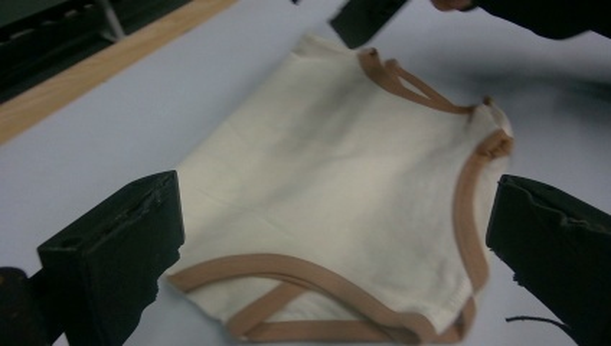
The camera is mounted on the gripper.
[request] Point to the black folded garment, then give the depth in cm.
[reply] Black folded garment not visible
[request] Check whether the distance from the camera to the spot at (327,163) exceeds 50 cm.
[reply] No
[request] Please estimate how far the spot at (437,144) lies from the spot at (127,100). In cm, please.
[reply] 29.0
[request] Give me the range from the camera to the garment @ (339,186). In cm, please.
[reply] 23.1
